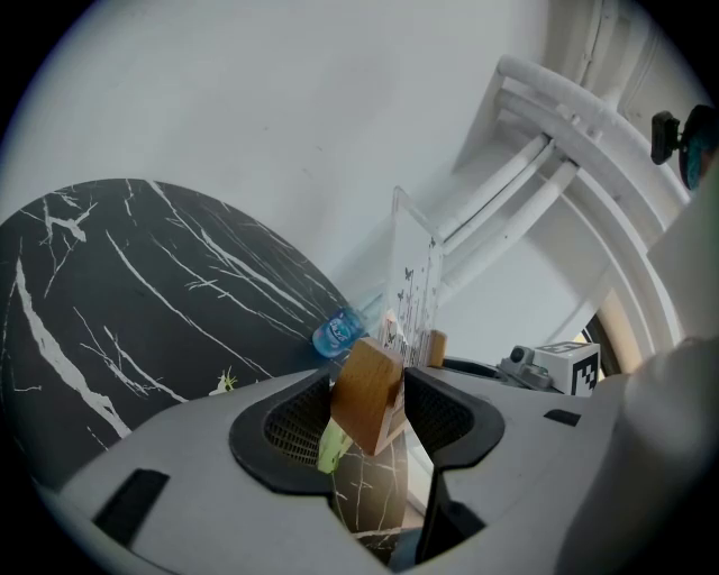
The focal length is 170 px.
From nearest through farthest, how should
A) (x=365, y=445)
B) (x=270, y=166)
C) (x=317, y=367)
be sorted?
1. (x=365, y=445)
2. (x=317, y=367)
3. (x=270, y=166)

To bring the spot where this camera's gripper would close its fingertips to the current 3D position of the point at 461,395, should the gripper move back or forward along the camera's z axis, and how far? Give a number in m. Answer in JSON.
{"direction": "back", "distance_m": 0.043}

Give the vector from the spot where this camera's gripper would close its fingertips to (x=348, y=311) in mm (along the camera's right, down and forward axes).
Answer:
(-32, -10, 183)

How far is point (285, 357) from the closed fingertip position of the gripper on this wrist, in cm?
19.6

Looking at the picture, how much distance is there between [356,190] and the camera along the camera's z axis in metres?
0.609

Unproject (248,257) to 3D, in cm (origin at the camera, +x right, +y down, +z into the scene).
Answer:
(-24.8, -6.4, 32.8)

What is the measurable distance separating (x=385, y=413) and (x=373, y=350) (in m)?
0.042

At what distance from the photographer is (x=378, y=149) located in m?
0.506

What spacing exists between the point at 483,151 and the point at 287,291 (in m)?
1.317

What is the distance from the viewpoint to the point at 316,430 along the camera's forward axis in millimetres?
89

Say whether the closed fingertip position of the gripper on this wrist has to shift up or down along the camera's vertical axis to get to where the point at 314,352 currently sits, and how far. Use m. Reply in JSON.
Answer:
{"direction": "down", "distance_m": 0.070}

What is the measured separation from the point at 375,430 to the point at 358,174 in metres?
0.686

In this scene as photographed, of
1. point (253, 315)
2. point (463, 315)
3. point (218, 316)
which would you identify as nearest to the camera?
point (218, 316)

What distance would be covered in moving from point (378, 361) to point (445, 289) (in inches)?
23.51

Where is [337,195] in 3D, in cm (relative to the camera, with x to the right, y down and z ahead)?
(-9.2, -33.8, 58.2)

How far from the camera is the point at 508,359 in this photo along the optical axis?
0.154 m

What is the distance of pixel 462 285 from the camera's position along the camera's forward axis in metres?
0.601

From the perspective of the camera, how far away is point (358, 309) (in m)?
0.283

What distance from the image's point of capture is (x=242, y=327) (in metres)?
0.219

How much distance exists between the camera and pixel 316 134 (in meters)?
0.367

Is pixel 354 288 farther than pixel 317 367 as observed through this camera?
Yes

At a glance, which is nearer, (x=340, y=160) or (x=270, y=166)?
(x=270, y=166)

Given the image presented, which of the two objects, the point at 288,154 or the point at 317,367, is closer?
the point at 317,367

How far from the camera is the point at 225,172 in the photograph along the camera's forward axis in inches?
12.18

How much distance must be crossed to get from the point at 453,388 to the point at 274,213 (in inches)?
23.89

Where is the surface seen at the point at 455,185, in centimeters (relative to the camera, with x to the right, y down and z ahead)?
(53.2, -58.0, 81.7)

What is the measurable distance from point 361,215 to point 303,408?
0.764m
